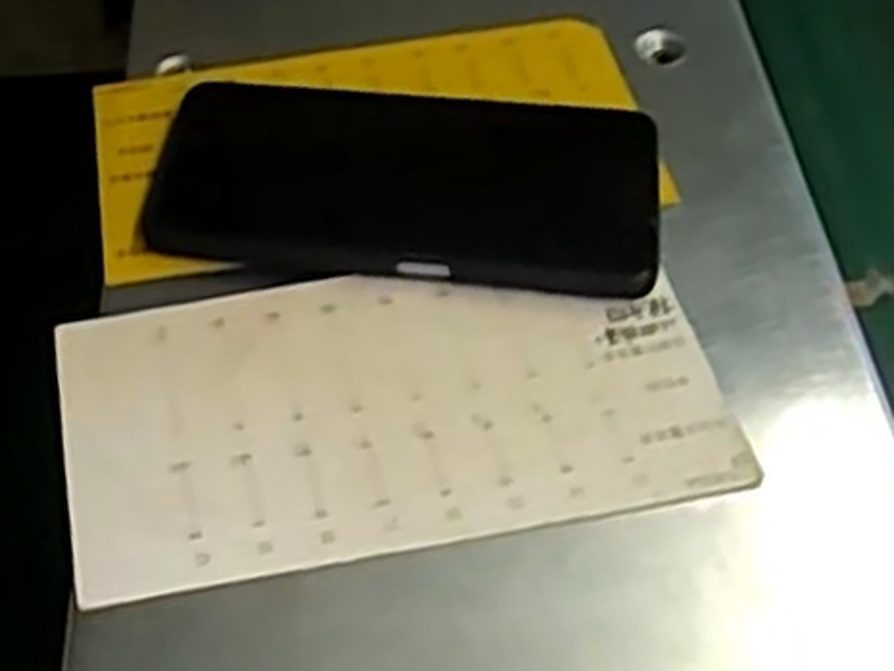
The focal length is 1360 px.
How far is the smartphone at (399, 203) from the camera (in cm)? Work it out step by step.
Opposite edges: (150, 177), (660, 213)
Physical size parallel to the image plane ≈ 17.5 cm
Size in the image = sqrt((660 - 150)^2 + (213 - 177)^2) = 511 px
Depth = focal length * physical size / size in the image = 1360 * 17.5 / 511 = 46.6 cm
